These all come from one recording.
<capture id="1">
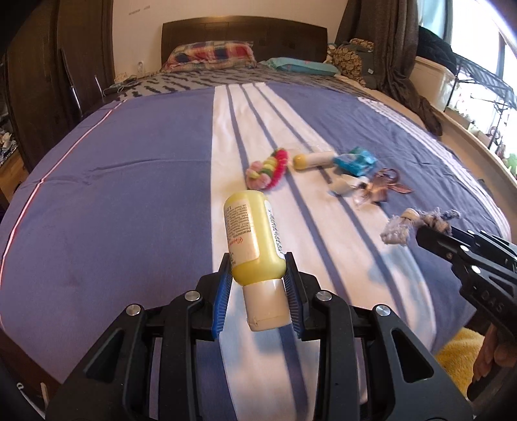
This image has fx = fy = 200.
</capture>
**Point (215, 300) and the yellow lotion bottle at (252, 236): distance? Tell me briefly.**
Just about 4 cm.

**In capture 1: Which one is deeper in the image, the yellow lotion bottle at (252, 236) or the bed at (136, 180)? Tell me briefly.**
The bed is more distant.

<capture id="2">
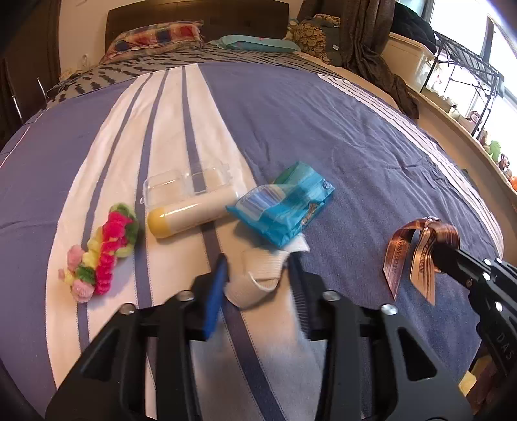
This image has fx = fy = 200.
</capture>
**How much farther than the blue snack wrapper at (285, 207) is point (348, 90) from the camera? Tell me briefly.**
Roughly 44 cm farther from the camera.

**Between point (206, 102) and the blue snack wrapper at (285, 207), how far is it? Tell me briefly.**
About 25 cm.

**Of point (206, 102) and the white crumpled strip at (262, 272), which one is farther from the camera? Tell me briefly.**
Probably point (206, 102).

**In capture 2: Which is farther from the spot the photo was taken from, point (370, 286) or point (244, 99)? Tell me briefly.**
Point (244, 99), I'd say.

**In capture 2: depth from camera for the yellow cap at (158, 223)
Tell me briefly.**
Close to 12 cm.

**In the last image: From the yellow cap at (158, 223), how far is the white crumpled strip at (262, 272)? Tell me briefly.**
That's roughly 7 cm.

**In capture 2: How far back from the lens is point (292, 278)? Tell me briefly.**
Approximately 11 cm.

